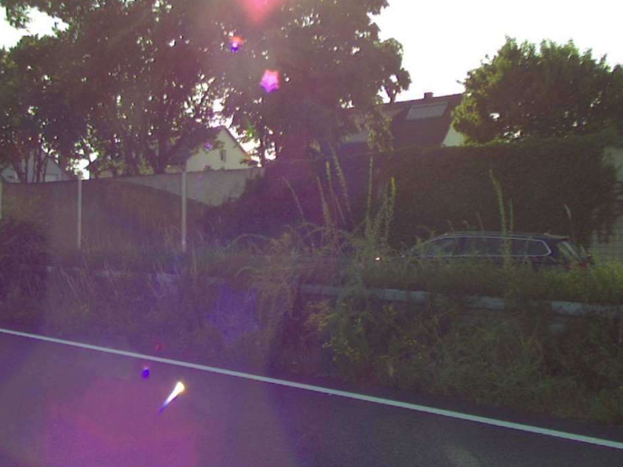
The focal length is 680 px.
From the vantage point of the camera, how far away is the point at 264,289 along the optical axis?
791 cm

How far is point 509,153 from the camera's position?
18.6 m

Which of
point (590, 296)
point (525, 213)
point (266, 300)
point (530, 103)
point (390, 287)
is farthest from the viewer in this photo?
point (530, 103)

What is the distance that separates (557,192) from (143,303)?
12767 mm

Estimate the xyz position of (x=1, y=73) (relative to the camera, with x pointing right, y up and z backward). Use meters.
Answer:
(-16.45, 8.29, -33.73)

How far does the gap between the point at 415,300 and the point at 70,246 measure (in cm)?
586

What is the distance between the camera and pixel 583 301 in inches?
249

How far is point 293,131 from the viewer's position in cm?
2262

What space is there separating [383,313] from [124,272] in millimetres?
3787

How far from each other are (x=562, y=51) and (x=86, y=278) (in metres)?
17.4

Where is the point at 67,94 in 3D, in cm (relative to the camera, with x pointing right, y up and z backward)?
(-1113, 620, -2951)

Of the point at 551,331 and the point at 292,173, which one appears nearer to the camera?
the point at 551,331

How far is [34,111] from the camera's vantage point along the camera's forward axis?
38.4m

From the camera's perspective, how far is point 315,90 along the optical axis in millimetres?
26676

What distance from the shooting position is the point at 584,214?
708 inches

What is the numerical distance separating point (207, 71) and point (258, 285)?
21963 mm

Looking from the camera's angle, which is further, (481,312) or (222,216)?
(222,216)

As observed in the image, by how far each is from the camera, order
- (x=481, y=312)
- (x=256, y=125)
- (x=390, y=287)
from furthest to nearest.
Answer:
1. (x=256, y=125)
2. (x=390, y=287)
3. (x=481, y=312)

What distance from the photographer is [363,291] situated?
7166 millimetres

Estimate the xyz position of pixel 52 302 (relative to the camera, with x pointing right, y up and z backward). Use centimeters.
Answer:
(-355, -93, -890)

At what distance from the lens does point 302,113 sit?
2291 centimetres

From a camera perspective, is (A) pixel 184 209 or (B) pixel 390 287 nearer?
(B) pixel 390 287

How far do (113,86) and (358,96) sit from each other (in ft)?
35.9
